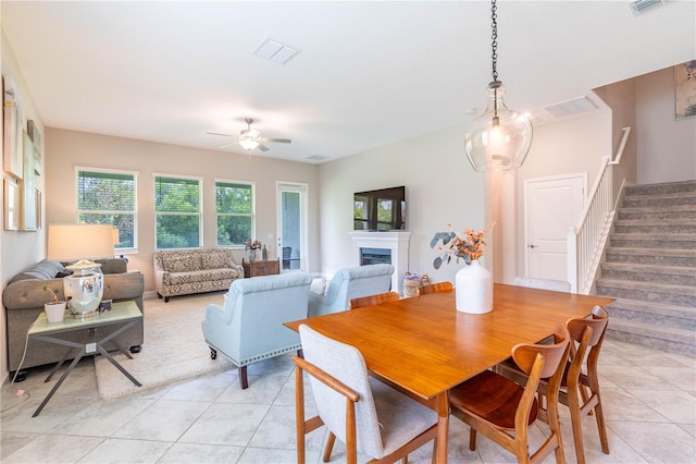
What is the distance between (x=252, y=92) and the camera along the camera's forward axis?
3812 millimetres

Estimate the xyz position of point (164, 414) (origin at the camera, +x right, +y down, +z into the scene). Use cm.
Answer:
(-124, 124, 225)

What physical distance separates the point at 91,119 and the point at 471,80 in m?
5.14

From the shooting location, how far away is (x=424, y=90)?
151 inches

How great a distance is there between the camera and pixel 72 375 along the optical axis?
2807 mm

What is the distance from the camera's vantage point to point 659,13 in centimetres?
249

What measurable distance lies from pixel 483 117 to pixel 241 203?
5773 millimetres

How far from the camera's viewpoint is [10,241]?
2.84 metres

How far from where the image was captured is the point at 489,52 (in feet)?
9.76

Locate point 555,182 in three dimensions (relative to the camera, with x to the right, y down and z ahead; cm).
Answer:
(321, -77, 514)

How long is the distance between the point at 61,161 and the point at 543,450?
6858 millimetres

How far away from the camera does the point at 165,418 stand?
86.6 inches

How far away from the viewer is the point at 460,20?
8.30 ft

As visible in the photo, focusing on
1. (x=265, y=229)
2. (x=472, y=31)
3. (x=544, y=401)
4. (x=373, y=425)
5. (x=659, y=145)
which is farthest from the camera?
(x=265, y=229)

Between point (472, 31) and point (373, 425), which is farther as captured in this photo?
point (472, 31)

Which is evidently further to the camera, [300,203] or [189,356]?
[300,203]

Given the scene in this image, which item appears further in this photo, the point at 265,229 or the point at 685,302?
the point at 265,229

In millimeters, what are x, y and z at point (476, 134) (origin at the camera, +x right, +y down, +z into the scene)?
(890, -672, 2291)

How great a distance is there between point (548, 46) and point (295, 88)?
249cm

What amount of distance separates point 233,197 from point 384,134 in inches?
135

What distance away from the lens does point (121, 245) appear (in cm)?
573

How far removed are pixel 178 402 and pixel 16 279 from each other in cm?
181

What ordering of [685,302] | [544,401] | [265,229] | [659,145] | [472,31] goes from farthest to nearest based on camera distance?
[265,229]
[659,145]
[685,302]
[472,31]
[544,401]
